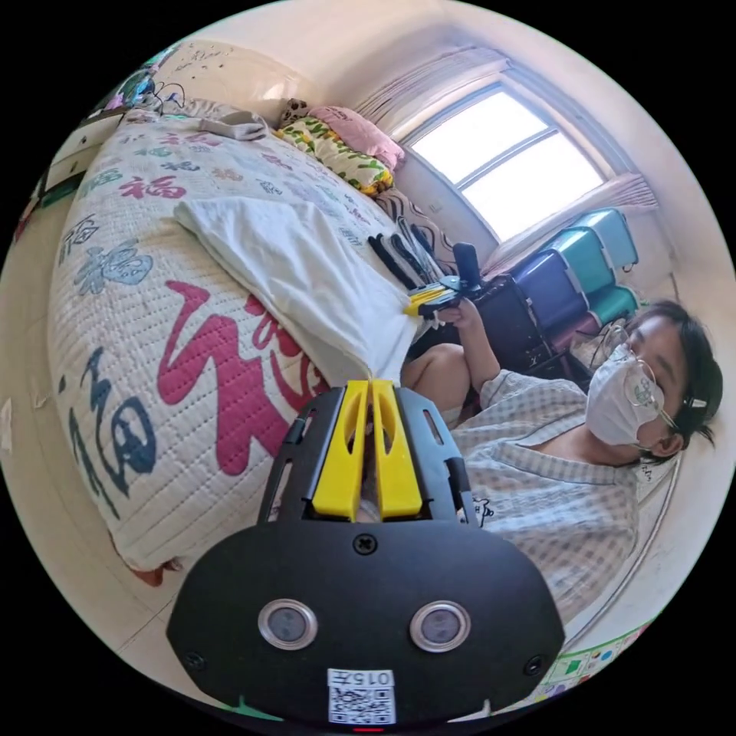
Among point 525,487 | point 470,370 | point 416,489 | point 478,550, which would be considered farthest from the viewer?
point 470,370

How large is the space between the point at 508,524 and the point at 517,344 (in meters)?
1.237

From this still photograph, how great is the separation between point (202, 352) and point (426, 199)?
215.4 cm

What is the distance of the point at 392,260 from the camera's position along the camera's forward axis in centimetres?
60.4

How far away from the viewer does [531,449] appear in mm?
312

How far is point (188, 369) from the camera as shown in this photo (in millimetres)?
119

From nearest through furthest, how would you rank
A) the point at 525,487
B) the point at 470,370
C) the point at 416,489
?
the point at 416,489, the point at 525,487, the point at 470,370

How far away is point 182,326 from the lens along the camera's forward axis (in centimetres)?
12.8

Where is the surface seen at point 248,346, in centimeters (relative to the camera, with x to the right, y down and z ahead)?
(-10.1, -2.3, 16.2)

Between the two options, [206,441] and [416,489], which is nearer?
[416,489]

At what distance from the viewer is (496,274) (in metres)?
1.334

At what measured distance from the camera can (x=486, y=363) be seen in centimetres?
54.4

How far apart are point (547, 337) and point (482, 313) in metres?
0.463

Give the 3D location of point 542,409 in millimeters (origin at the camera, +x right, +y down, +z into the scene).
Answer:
(354, 70, 355)

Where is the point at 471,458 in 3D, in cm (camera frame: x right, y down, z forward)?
(19.4, 16.0, 36.5)

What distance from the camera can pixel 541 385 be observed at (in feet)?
1.234

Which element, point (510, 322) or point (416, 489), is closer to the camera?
point (416, 489)

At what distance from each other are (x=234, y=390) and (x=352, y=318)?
15.2cm

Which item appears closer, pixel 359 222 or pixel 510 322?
pixel 359 222

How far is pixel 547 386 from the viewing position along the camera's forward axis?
36.4 cm

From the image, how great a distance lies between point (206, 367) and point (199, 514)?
10.0cm

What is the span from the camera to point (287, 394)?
6.71 inches

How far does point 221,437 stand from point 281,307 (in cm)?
13.6
